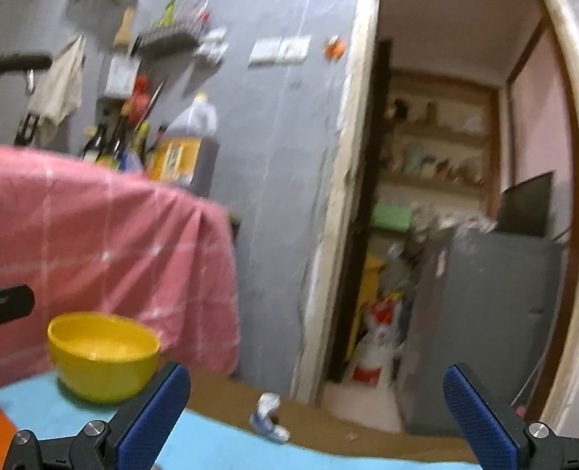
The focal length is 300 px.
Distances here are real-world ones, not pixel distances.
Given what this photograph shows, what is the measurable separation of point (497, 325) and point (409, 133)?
1.452 meters

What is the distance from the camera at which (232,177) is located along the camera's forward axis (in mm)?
770

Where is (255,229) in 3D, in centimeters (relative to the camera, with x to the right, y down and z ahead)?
(-8.1, -1.3, 73.7)

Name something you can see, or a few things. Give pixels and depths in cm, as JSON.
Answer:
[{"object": "white-and-blue crumpled wrapper", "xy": [261, 422], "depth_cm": 23.1}]

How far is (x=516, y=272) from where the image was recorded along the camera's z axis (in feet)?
2.752

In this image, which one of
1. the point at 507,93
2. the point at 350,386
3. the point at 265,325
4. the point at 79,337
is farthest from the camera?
the point at 507,93

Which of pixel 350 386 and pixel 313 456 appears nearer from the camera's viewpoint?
pixel 313 456

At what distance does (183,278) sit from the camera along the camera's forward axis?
1.660 ft

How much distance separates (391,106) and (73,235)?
210.7 centimetres

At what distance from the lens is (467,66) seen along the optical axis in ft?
5.467

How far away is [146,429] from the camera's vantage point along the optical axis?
0.066 m

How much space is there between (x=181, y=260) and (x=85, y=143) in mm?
613

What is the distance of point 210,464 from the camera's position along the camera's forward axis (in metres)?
0.189

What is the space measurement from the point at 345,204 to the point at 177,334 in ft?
1.520

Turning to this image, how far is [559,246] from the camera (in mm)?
787

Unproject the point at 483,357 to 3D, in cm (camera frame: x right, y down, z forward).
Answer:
(68.6, 41.8, 84.8)

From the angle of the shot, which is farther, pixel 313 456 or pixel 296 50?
pixel 296 50

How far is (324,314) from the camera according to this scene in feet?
2.245
